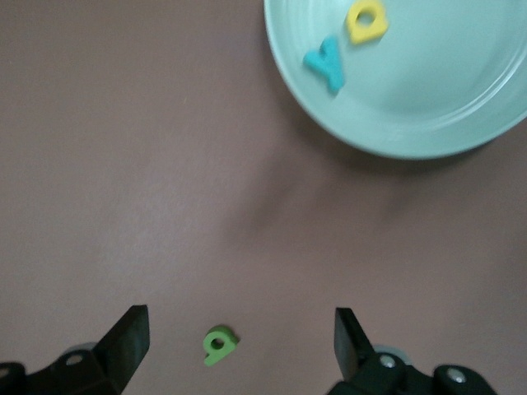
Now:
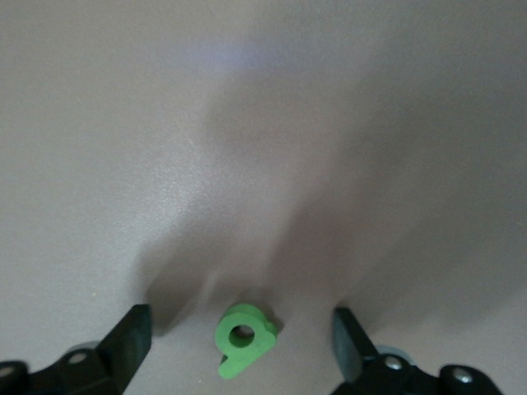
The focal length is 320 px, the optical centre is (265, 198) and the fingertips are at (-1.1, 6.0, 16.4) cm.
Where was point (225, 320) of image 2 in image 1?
[209, 335]
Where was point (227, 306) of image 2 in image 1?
[211, 326]
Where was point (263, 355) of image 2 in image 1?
[228, 354]
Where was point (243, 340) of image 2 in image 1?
[218, 345]
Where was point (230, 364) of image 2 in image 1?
[210, 358]
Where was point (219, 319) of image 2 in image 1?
[205, 334]
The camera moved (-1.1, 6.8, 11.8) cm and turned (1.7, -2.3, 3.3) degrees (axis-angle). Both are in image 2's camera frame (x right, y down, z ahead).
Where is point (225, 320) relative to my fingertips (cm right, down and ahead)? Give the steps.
In image 1: (209, 335)
Lens distortion: small
Without the rotation = (209, 335) rotated by (-1.7, 2.3, -3.3) degrees = (230, 348)
Shift in y = 348 - 320 = 28 px
Pixels from centre = 348 - 198 = 150 px
Depth = (focal length * move down - pixels from centre * move ahead) / shift = (320 * 6.8 - 150 * 11.8) / 28 = (2176 - 1770) / 28 = 406 / 28 = 14.5 cm
Right of the camera = (x - centre x) * depth / focal length = (225 - 265) * 14.5 / 320 = -1.8 cm
Down from the camera = (y - centre y) * depth / focal length = (320 - 198) * 14.5 / 320 = 5.5 cm
From the fingertips = (right, down, depth) - fingertips = (-1.8, 5.5, 14.5) - (-1.1, 6.0, 16.4) = (-0.7, -0.5, -1.9) cm
Between the fingers? yes
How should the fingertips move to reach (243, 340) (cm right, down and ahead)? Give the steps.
In image 1: (218, 345)
Lens distortion: small, but the parallax is too slight for a reliable depth
Depth: about 14.5 cm
Right of the camera = (x - centre x) * depth / focal length = (243 - 265) * 14.5 / 320 = -1.0 cm
Down from the camera = (y - centre y) * depth / focal length = (340 - 198) * 14.5 / 320 = 6.4 cm
From the fingertips = (right, down, depth) - fingertips = (-1.0, 6.4, 14.5) - (-1.1, 6.0, 16.4) = (0.1, 0.4, -1.9) cm
Between the fingers? yes
